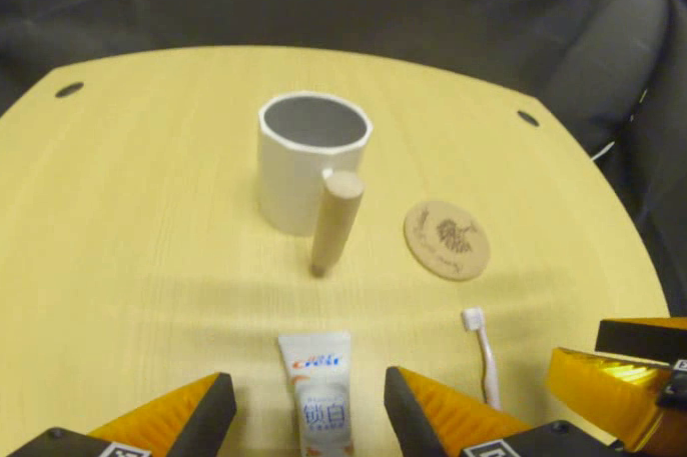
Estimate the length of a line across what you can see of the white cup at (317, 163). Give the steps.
True span ~ 6.7 cm
Endpoints: (258, 163), (359, 163)
Apparent span = 359 - 258 = 101 px
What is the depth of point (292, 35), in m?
0.50
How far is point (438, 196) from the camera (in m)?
0.33
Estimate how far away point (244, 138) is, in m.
0.34
